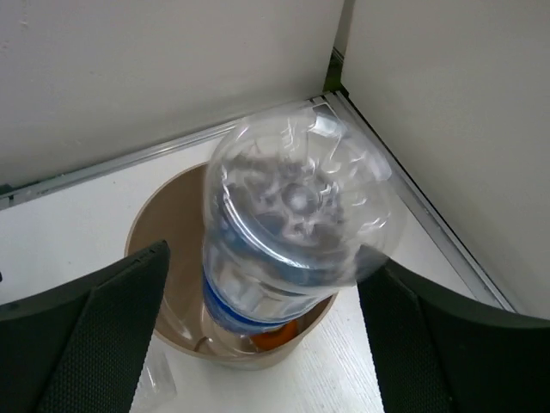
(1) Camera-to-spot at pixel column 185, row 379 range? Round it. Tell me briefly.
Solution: 18 inches or so.
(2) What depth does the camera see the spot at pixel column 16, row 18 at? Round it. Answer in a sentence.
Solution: I'd say 18 inches.
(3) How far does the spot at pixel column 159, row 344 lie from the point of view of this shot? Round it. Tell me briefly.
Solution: About 19 inches.
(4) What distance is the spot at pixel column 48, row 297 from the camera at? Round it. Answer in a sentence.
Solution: The spot at pixel column 48, row 297 sits about 3 inches away.
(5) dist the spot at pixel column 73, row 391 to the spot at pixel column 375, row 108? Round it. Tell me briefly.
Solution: 27 inches
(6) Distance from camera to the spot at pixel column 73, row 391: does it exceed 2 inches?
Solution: yes
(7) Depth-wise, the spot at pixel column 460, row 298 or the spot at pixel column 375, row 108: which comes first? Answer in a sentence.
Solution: The spot at pixel column 460, row 298 is closest.
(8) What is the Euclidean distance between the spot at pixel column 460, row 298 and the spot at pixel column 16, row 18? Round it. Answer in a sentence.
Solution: That's roughly 24 inches.
